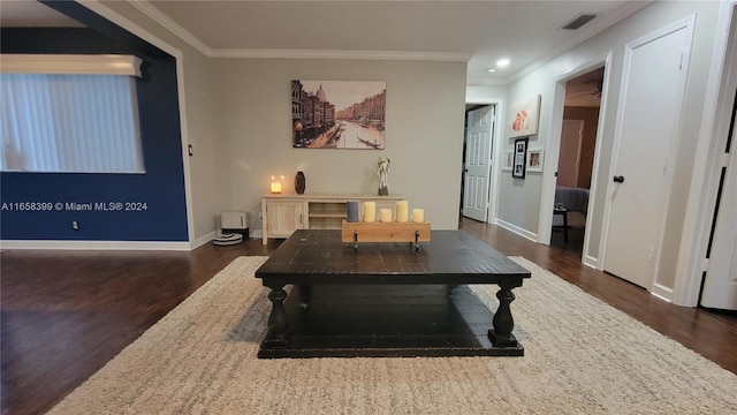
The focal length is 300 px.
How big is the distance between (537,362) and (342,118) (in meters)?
3.40

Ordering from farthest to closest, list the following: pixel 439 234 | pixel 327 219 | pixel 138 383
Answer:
pixel 327 219 > pixel 439 234 > pixel 138 383

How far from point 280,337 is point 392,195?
2.79 m

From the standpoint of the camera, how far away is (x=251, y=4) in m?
2.71

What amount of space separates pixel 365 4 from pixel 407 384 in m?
2.95

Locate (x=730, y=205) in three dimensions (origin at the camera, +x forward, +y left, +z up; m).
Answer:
(2.08, -2.50, 0.01)

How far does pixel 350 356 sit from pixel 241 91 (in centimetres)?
370

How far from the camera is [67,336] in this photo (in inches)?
68.5

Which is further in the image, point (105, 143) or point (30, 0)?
point (105, 143)

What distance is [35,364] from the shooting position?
4.88 ft

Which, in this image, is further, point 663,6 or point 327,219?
point 327,219

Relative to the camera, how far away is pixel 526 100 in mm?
4410

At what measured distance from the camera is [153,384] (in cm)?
133

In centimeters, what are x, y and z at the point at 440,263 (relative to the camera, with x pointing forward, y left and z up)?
(164, -39, -30)

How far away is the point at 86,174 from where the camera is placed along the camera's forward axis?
3.40m

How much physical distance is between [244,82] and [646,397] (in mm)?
4590

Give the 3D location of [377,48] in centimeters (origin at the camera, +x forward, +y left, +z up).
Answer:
(378, -11, 199)

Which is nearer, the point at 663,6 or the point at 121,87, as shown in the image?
the point at 663,6

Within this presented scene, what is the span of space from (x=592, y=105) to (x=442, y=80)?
4219mm

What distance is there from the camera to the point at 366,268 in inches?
61.2

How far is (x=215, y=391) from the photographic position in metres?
1.29

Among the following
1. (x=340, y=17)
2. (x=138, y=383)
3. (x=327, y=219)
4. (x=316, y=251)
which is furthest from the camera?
(x=327, y=219)

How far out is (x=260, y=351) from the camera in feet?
5.00
